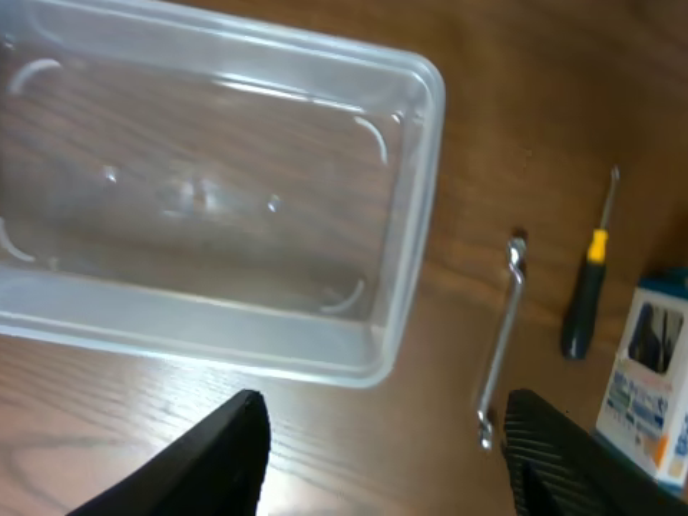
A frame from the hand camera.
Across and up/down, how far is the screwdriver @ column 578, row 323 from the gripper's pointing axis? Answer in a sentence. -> The gripper should go 14.8 cm to the right and 11.9 cm down.
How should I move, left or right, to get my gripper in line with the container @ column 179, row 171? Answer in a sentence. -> It's left for the container @ column 179, row 171.
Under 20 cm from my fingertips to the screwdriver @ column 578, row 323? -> No
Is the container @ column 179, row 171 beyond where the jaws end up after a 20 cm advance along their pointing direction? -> Yes
